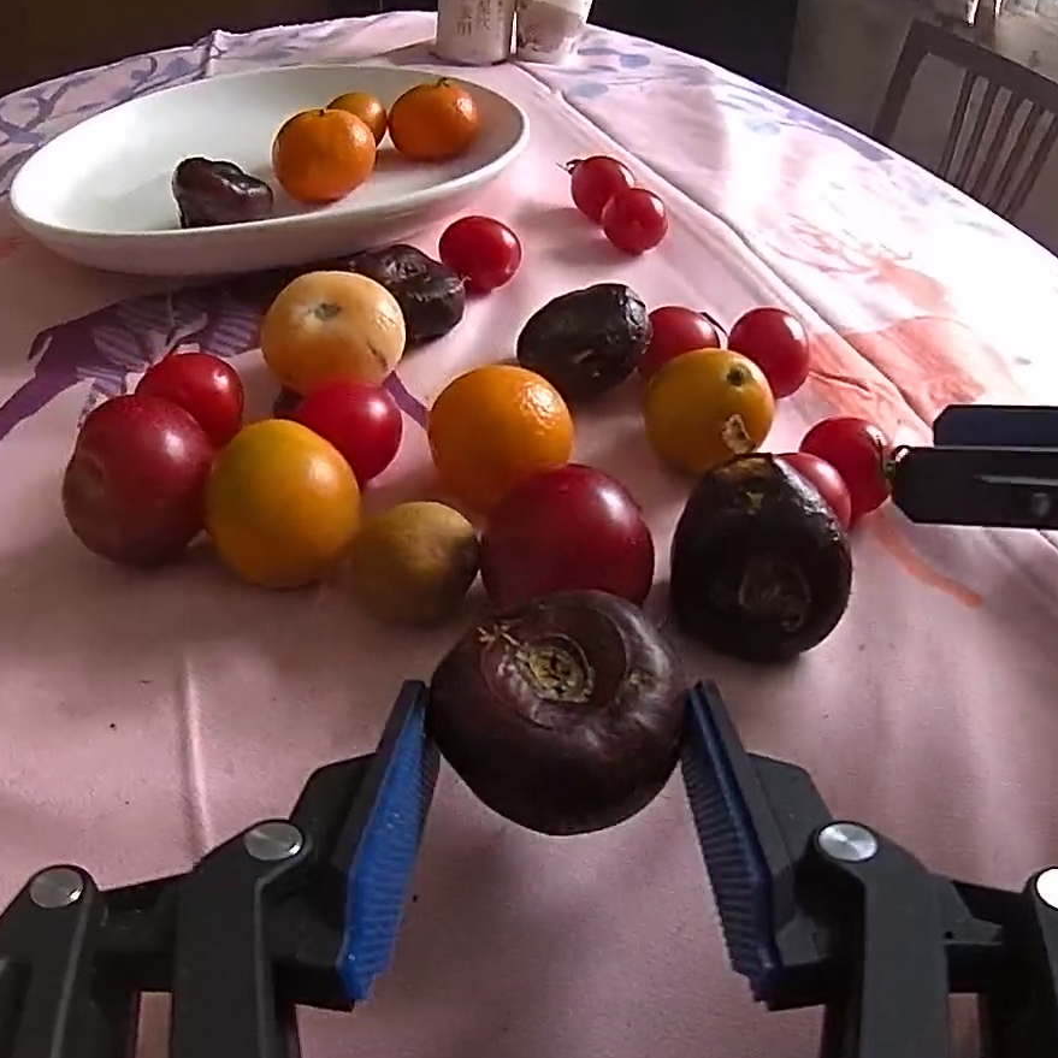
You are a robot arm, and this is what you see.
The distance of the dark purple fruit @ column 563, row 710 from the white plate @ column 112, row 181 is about 370 mm.
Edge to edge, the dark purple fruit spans 40 mm.
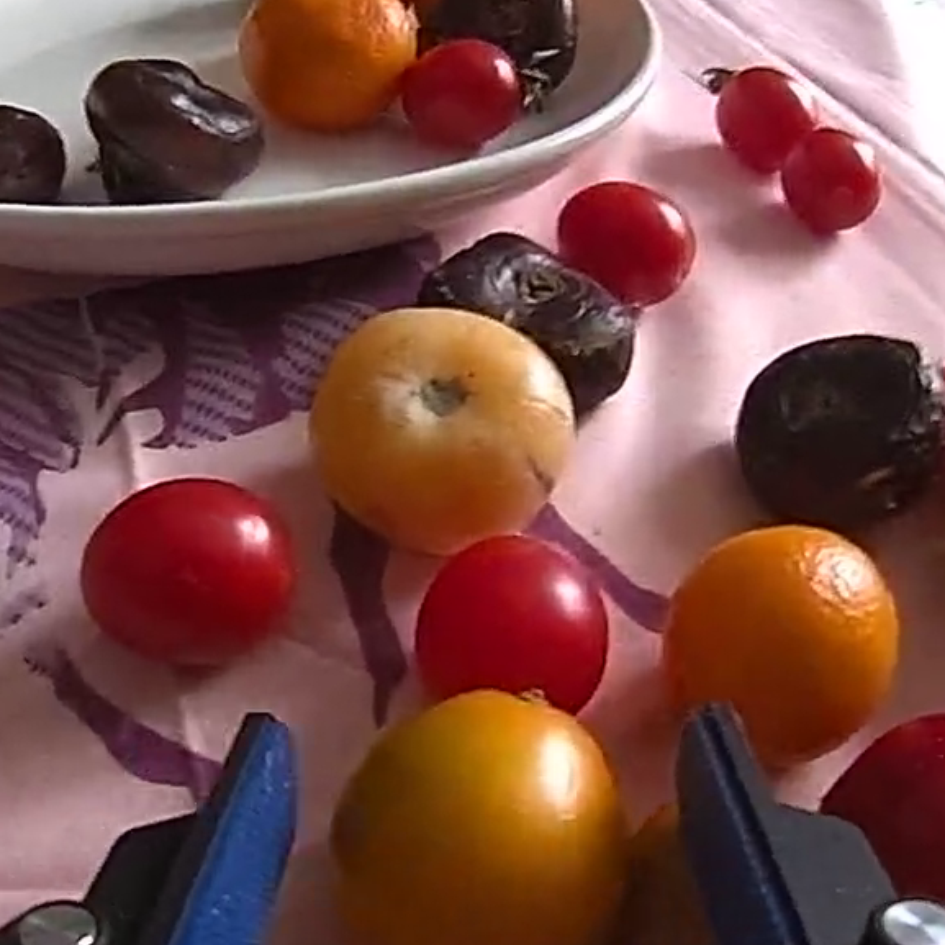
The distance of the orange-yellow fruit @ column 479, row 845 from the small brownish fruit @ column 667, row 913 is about 28 mm.
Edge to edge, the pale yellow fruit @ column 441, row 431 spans 42 mm.
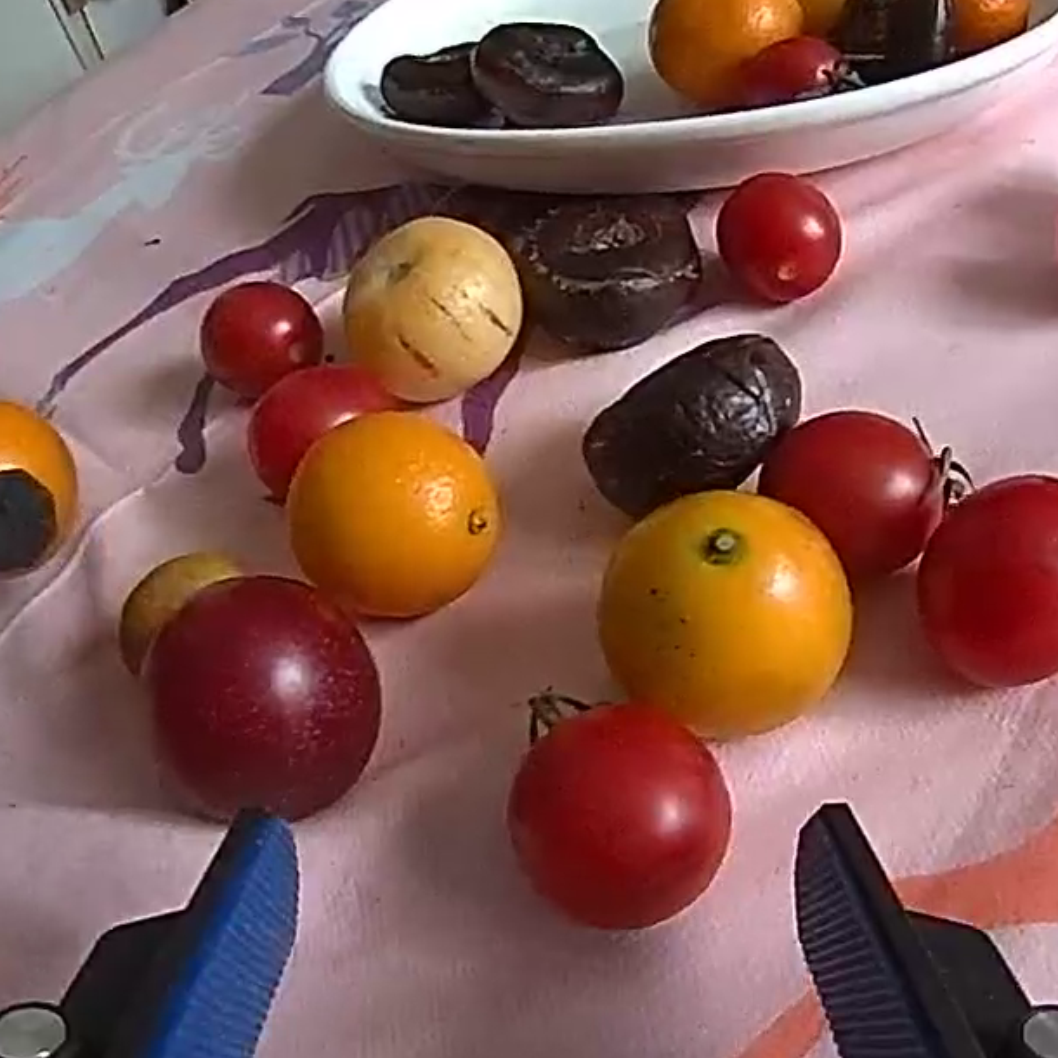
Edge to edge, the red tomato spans 29 mm.
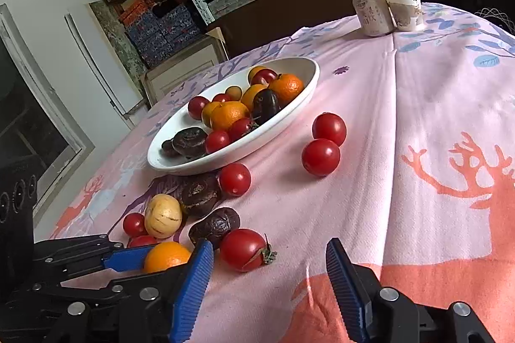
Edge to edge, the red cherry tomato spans 32 mm.
